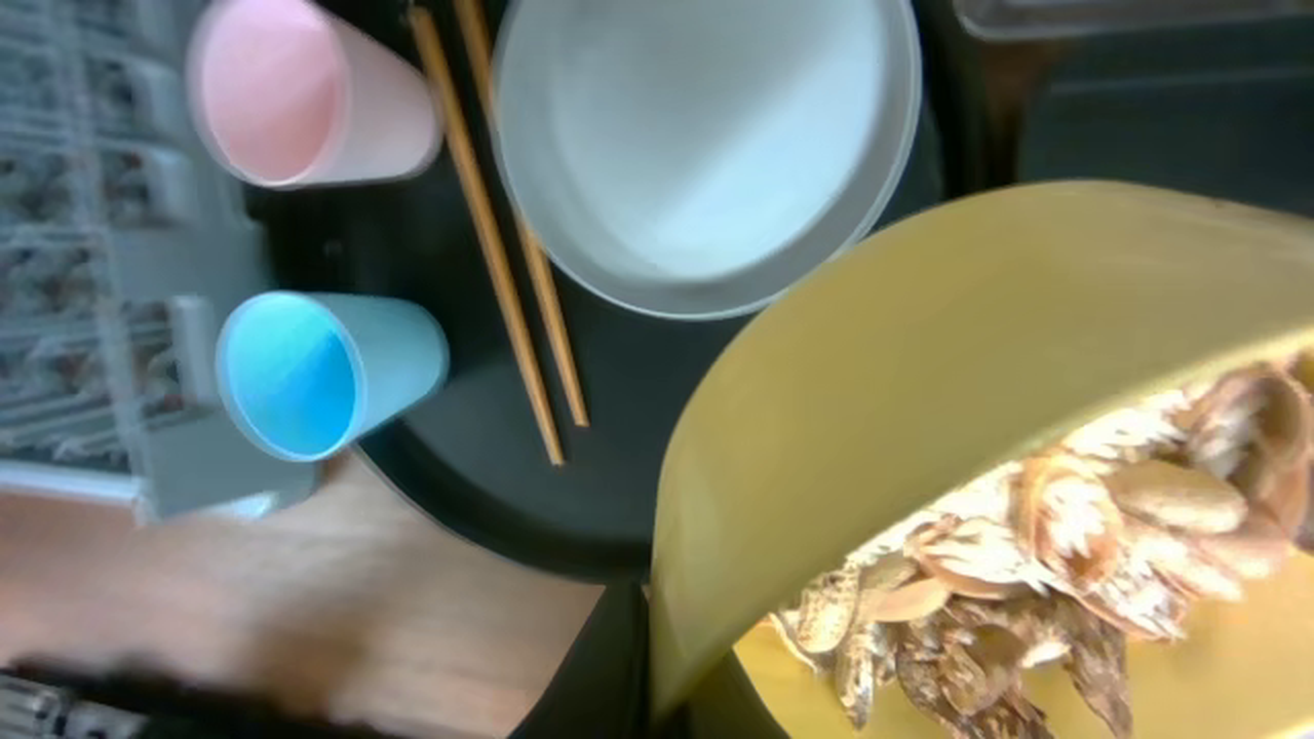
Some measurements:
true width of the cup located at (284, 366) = 7.2 centimeters
